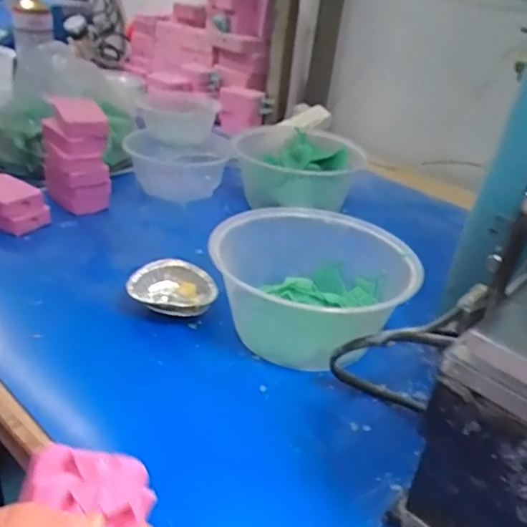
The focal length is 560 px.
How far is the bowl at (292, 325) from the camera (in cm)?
47.5
